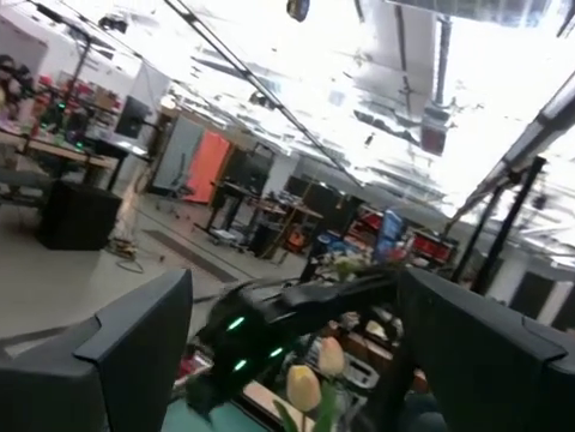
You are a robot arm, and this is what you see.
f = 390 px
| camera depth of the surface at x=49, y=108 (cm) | 324.7 |
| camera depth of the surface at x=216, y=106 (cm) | 523.1 |
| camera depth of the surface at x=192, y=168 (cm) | 539.0 |
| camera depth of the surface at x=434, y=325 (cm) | 8.8 |
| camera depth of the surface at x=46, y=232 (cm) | 313.4 |
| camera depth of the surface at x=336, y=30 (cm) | 374.1 |
